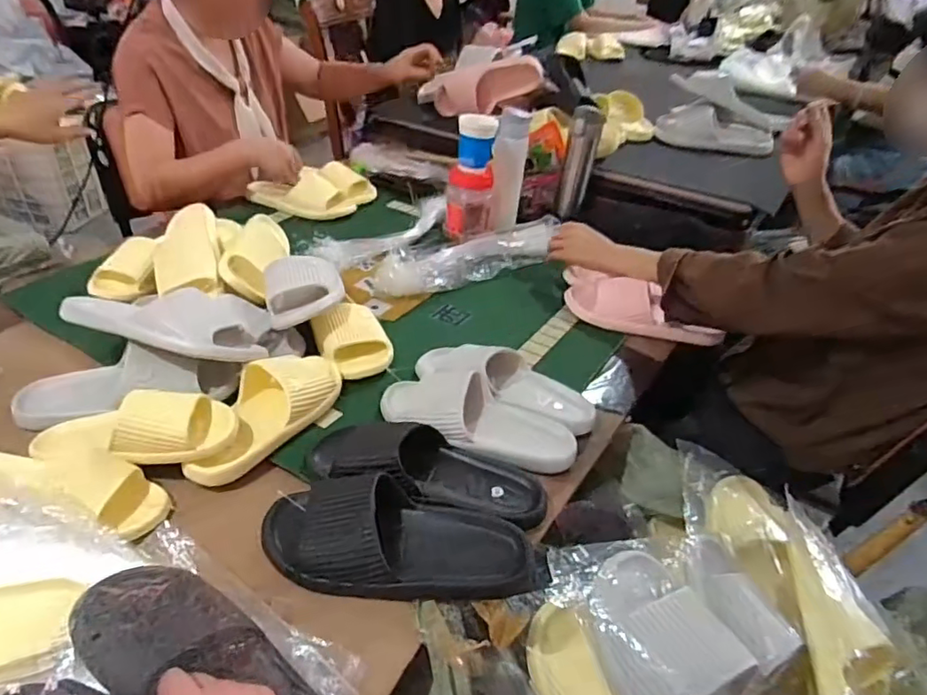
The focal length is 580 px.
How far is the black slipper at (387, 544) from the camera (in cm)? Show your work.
Opposite edges: (261, 543), (537, 551)
Real size parallel to the image plane ~ 28.3 cm
Apparent size = sqrt((537 - 261)**2 + (551 - 543)**2) = 276 px
Distance = focal length * real size / apparent size = 580 * 28.3 / 276 = 59.5 cm
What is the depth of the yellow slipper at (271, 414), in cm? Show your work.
Opposite edges: (182, 472), (331, 361)
Real size parallel to the image plane ~ 23.6 cm
Apparent size = sqrt((331 - 182)**2 + (472 - 361)**2) = 186 px
Distance = focal length * real size / apparent size = 580 * 23.6 / 186 = 73.6 cm
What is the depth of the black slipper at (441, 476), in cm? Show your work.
Opposite edges: (314, 447), (547, 506)
Real size parallel to the image plane ~ 27.3 cm
Apparent size = sqrt((547 - 314)**2 + (506 - 447)**2) = 240 px
Distance = focal length * real size / apparent size = 580 * 27.3 / 240 = 66.0 cm
